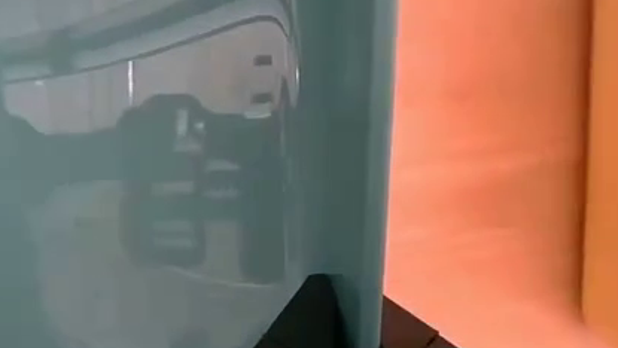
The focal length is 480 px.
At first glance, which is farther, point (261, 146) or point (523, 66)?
point (523, 66)

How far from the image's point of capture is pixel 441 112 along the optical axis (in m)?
0.16

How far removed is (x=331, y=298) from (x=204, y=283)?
7.0 centimetres

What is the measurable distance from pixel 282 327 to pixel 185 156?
0.256ft

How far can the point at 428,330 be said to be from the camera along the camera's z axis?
0.249 ft

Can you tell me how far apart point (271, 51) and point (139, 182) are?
5.4 cm

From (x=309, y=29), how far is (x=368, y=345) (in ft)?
0.32

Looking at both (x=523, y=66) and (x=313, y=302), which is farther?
(x=523, y=66)

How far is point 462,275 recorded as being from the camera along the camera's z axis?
180 millimetres

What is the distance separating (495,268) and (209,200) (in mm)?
111

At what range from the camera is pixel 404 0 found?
0.15m

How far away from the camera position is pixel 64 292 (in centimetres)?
14.0

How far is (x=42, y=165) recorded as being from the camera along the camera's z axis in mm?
133

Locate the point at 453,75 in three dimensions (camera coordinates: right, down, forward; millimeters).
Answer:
(47, -32, 163)

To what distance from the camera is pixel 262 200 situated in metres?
0.15

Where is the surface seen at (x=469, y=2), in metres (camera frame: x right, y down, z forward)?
(0.050, -0.054, 0.159)

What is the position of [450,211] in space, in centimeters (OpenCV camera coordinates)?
(5.0, 1.4, 17.3)

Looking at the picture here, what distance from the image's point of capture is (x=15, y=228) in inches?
5.28

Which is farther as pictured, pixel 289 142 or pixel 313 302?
pixel 289 142

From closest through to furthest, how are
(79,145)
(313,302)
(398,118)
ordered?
(313,302) < (79,145) < (398,118)

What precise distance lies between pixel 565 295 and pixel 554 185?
48 millimetres

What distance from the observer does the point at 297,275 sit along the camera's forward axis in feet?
0.50

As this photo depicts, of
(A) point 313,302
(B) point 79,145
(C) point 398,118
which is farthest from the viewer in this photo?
(C) point 398,118
